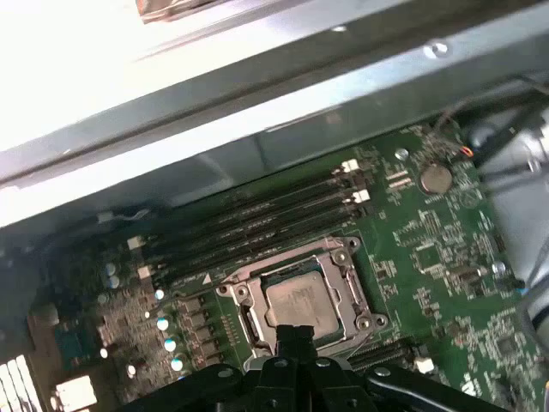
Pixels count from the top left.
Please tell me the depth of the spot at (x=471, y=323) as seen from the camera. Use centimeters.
Approximately 22.9 cm
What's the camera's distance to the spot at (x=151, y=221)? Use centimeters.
Approximately 23.5 cm
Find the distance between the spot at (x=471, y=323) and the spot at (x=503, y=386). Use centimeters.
Approximately 4.7 cm
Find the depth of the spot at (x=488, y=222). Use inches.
Approximately 9.0 in
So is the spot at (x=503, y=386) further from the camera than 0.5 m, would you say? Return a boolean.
False
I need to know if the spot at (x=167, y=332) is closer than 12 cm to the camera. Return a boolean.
False
